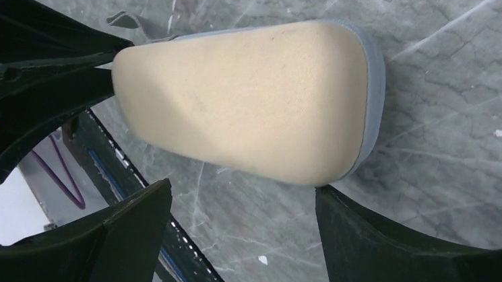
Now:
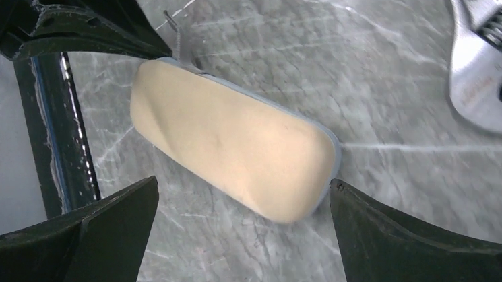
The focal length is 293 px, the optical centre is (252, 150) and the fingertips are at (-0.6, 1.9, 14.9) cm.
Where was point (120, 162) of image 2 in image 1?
[211, 220]
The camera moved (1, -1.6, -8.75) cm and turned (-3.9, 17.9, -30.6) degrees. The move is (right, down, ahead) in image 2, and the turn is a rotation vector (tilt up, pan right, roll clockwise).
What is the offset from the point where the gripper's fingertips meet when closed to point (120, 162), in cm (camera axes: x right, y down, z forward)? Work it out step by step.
Match in image 1: (211, 220)
Lens distortion: small
Corrected for the turn = (211, 220) rotated by (3.9, -17.9, 30.6) degrees = (86, 148)
Shift in x = 86 - 120 = -34 px
Pixels from centre = 86 - 252 = -166 px
Depth = (focal length * move right - pixels from centre * move ahead) / shift = (293 * 1 - (-166) * (-8.75)) / (-34) = (293 - 1452.5) / (-34) = -1159.5 / (-34) = 34.1 cm
Right of the camera = (x - centre x) * depth / focal length = (120 - 252) * 34.1 / 293 = -15.4 cm
Down from the camera = (y - centre y) * depth / focal length = (162 - 150) * 34.1 / 293 = 1.4 cm
From the fingertips = (right, down, depth) - fingertips = (-15.4, 1.4, 34.1) - (-0.6, 1.9, 14.9) = (-14.8, -0.5, 19.2) cm
If I closed now, would that point be between the fingertips? no
